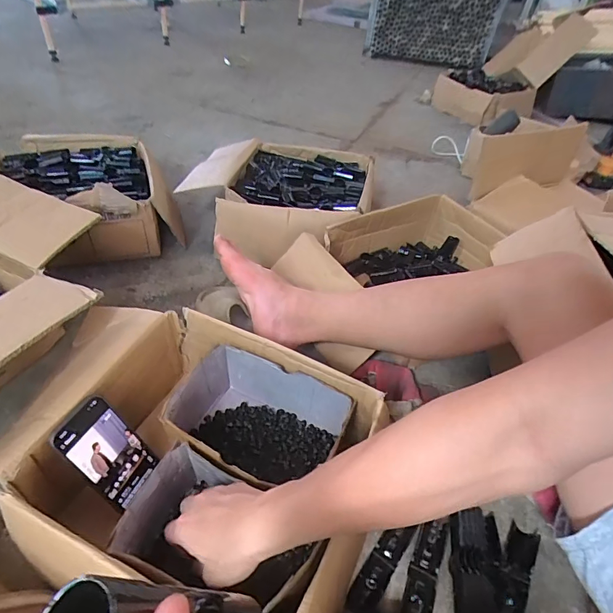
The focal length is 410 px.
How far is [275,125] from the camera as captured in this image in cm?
157.4

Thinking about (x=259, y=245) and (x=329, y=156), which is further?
(x=329, y=156)

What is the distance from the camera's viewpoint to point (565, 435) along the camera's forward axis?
0.886 feet

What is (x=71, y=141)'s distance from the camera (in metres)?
1.031

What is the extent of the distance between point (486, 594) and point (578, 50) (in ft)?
6.851

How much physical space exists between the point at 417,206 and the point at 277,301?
1.428ft

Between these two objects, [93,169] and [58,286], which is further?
[93,169]

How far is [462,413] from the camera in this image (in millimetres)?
299

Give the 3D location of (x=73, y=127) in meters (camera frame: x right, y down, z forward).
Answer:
(-0.823, -0.631, 1.458)

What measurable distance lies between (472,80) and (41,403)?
1.865 metres

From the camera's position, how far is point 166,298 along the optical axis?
0.813 m

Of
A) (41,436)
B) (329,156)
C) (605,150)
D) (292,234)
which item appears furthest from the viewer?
(605,150)

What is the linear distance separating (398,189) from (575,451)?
114.7 centimetres

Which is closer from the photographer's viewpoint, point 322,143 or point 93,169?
point 93,169

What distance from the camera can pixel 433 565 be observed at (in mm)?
493

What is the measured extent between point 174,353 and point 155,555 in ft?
0.854

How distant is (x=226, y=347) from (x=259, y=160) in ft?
2.144

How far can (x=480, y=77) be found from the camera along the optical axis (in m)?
1.647

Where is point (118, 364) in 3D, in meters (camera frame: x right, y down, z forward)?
(-0.238, 0.074, 0.522)

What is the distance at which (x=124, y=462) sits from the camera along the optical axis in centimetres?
49.4

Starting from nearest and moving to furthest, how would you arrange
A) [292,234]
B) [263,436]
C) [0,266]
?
1. [263,436]
2. [0,266]
3. [292,234]

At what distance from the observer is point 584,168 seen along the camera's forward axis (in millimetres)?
1253

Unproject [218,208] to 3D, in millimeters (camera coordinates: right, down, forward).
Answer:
(-183, -205, 859)
